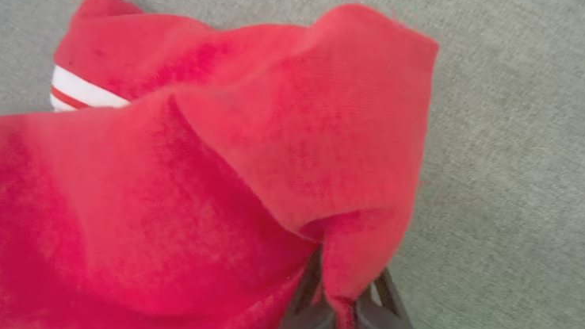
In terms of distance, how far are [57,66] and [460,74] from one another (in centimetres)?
16.9

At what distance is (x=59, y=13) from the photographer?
0.217m

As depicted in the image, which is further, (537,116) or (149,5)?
(149,5)

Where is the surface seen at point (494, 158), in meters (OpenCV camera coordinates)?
(0.082, -0.003, 0.152)

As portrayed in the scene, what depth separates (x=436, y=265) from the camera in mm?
148

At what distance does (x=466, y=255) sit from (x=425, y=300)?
0.024 m

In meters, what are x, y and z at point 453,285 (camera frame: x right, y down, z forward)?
(0.063, 0.047, 0.145)

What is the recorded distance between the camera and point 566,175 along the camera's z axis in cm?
14.5

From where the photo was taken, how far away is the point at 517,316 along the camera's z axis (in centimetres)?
13.8

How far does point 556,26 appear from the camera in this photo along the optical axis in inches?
6.35

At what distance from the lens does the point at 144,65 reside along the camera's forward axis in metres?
0.167

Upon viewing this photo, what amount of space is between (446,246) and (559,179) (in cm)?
5.3

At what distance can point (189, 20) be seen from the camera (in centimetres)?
17.4

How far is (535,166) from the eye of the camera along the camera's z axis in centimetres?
14.8

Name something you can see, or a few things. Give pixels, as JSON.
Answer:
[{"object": "red cloth", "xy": [167, 218]}]

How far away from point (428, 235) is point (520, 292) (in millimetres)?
41
